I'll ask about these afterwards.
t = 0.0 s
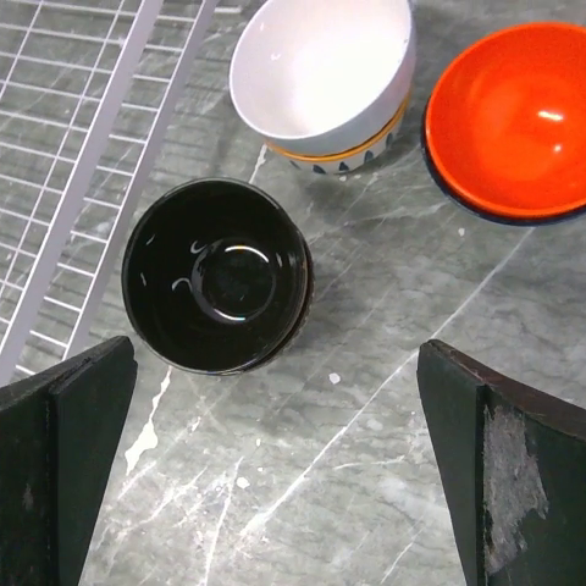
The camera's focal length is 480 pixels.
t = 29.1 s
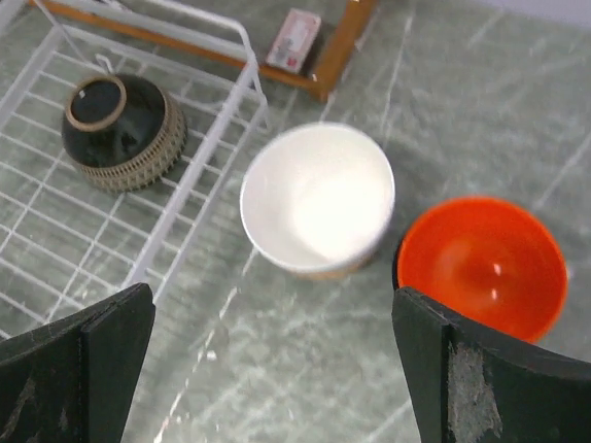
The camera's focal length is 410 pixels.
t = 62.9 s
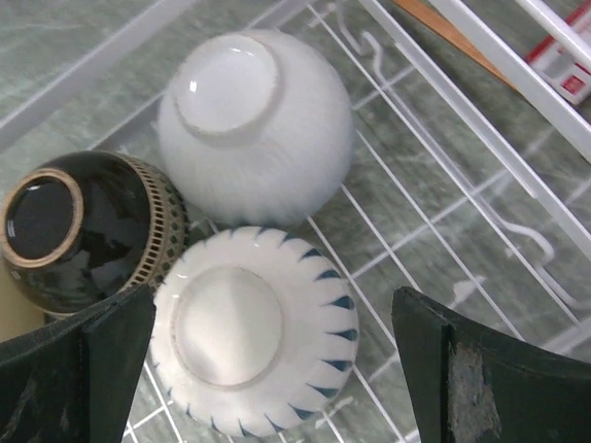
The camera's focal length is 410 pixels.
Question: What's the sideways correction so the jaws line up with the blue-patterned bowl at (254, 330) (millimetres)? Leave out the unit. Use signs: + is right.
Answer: -12

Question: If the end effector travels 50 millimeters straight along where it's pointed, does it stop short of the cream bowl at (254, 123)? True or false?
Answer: true

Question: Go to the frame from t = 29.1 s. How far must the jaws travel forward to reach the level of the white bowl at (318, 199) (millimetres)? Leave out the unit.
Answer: 170

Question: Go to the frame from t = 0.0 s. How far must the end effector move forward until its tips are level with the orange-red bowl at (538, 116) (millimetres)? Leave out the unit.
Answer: 179

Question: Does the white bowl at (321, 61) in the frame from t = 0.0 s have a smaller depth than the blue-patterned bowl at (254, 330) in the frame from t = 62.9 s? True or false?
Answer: false

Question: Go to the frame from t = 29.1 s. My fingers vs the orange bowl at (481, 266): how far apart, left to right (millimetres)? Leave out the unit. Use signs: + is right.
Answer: +153

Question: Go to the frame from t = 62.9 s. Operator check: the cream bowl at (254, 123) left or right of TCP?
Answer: left

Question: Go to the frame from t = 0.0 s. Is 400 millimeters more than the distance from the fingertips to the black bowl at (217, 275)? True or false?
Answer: true

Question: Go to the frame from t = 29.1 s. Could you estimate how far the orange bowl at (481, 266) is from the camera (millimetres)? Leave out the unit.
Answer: 312

